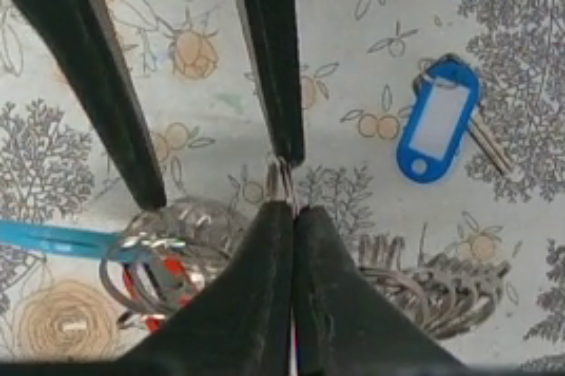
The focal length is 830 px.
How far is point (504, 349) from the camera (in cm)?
32.8
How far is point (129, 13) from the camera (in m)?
0.318
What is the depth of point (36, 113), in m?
0.315
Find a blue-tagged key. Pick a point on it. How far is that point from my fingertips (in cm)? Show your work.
Where the fingertips would meet: pixel (296, 222), depth ≈ 14.9 cm
Blue-tagged key: pixel (450, 87), depth ≈ 31.8 cm
Forward = object depth − fingertip depth = 31.8 − 14.9 = 16.9 cm
Right of the fingertips ≈ 5.8 cm
Down from the fingertips ≈ -3.1 cm
Total distance = √(forward² + right² + down²) = √(16.9² + 5.8² + (-3.1)²) = 18.1 cm
